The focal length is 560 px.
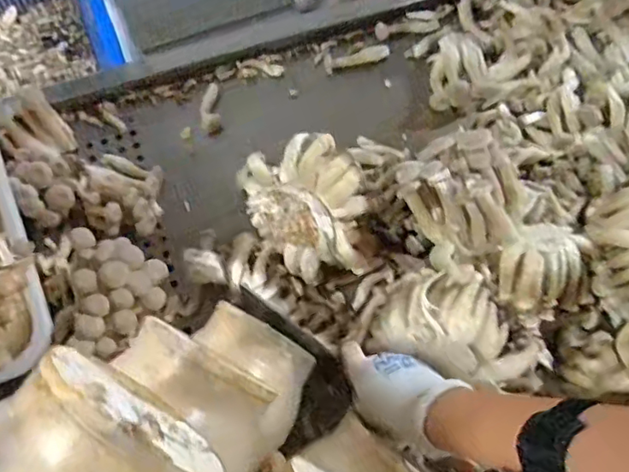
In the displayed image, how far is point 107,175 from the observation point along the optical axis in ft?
2.209

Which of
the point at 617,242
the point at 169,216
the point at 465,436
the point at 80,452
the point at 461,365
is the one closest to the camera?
the point at 80,452

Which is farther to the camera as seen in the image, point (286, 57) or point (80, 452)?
point (286, 57)

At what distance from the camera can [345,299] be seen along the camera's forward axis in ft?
2.226

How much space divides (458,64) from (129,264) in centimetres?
50.0

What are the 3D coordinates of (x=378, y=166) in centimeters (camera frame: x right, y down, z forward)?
(8.1, -8.8, 71.3)

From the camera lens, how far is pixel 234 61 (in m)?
0.795

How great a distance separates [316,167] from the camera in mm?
582

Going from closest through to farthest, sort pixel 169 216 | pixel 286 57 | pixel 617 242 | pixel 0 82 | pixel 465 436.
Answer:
pixel 465 436
pixel 617 242
pixel 169 216
pixel 286 57
pixel 0 82

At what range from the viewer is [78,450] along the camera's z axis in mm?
237

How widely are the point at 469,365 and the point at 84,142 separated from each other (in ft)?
1.843

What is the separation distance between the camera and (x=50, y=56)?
3.845 feet

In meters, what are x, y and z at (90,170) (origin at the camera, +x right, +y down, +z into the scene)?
(-0.278, -0.082, 0.678)

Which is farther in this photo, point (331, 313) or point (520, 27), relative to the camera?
point (520, 27)

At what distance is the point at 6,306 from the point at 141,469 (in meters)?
0.292

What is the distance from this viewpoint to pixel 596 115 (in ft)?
2.357

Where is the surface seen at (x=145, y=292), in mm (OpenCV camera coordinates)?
(-181, 60, 584)

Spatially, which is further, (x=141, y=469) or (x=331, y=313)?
(x=331, y=313)

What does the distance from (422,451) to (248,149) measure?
1.527 feet

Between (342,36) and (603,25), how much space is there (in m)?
0.350

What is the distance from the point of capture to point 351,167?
58.1 centimetres

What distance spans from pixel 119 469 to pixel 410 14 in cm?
79.2

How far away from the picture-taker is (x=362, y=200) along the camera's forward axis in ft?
1.974
